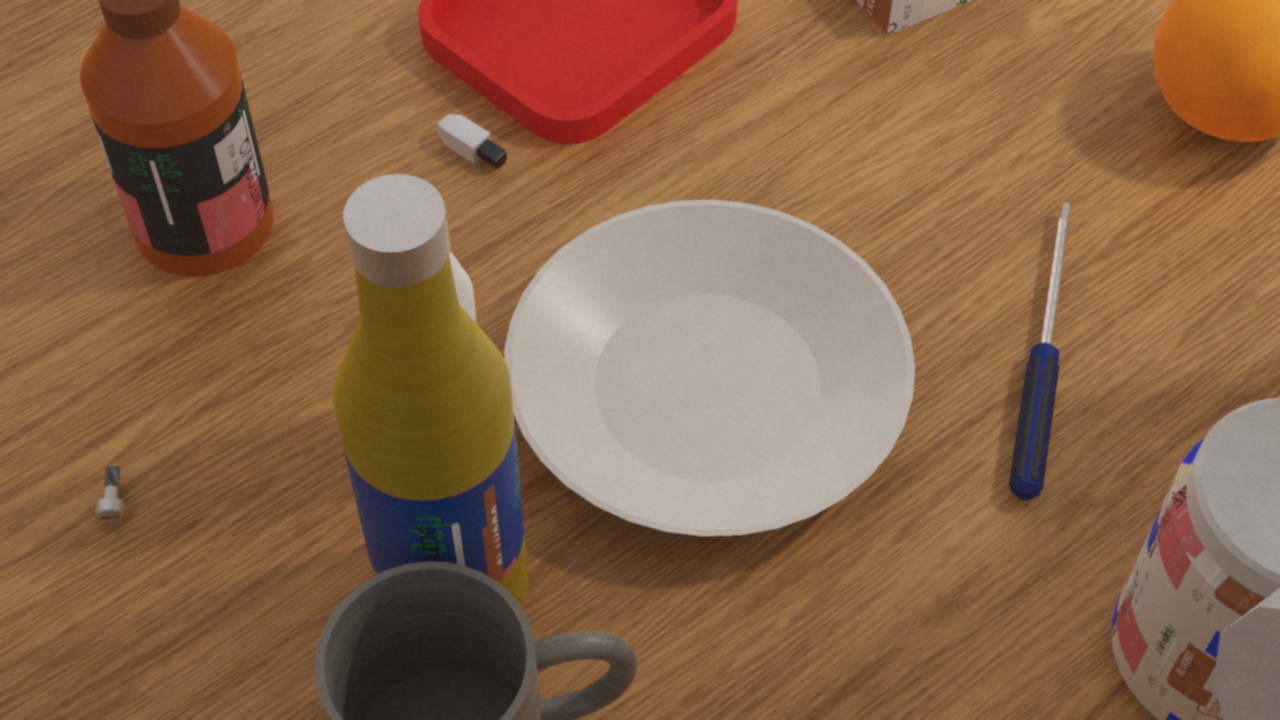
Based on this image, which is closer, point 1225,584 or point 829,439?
point 1225,584

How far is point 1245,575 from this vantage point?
614 mm

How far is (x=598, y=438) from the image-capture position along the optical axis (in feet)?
2.532

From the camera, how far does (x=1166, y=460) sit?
2.546ft

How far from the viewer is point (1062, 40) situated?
91.6cm

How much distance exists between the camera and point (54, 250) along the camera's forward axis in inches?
32.91

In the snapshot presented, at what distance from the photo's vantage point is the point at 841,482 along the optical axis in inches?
29.26

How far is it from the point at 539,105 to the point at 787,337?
0.167 m

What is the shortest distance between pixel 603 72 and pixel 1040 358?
25.7 cm

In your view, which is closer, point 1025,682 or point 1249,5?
point 1025,682

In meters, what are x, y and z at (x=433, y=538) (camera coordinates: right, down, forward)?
(-0.072, 0.062, 0.650)

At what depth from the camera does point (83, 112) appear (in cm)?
88.4

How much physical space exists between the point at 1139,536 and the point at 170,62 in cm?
43.4

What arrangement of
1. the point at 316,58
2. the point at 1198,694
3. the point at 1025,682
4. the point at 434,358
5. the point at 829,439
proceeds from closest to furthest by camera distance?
the point at 434,358 → the point at 1198,694 → the point at 1025,682 → the point at 829,439 → the point at 316,58

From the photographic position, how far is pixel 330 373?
2.619 ft

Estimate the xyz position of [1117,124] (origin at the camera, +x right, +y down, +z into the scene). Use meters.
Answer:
(0.227, -0.112, 0.884)

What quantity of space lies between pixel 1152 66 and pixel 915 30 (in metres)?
0.116
